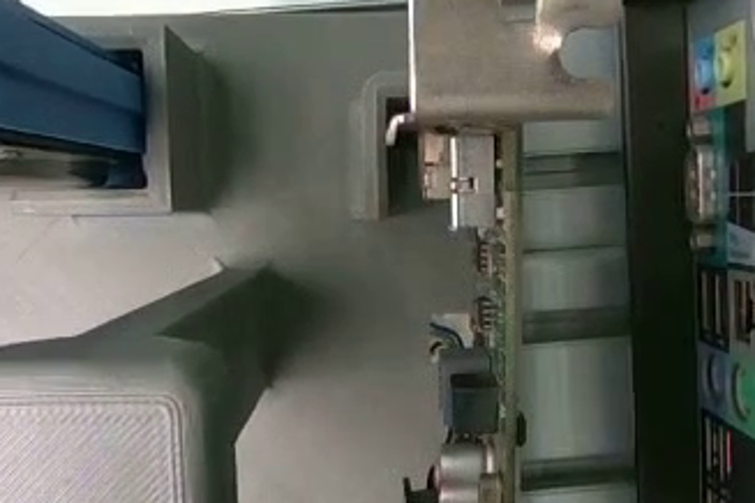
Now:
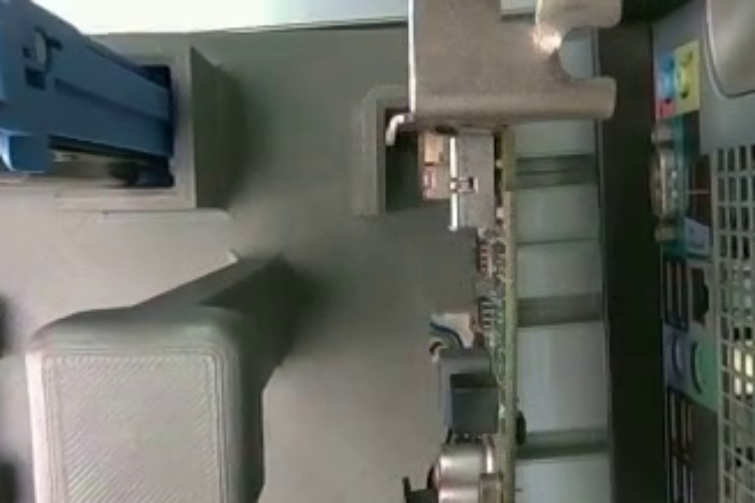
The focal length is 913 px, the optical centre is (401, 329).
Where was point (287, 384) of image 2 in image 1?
[279, 405]
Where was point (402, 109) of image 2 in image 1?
[404, 105]
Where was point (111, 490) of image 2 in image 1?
out of view
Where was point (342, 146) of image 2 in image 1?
[340, 143]
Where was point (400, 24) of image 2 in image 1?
[403, 6]
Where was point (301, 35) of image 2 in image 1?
[293, 19]
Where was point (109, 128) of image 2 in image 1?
[62, 118]
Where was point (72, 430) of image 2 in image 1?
out of view
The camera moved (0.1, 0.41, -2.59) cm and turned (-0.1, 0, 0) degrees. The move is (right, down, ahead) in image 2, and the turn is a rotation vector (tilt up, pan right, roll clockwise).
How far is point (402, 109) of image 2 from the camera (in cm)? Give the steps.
Same point in image 1: (404, 105)
Lens distortion: small
With the camera's turn undone = (404, 105) rotated by (0.1, 0, 0) degrees = (404, 103)
Disparity in y = 103 - 109 = -6 px, too small to triangulate
Depth ~ 21.0 cm
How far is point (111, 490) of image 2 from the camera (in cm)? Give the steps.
Same point in image 1: out of view, so can't triangulate
Depth ~ 11.8 cm
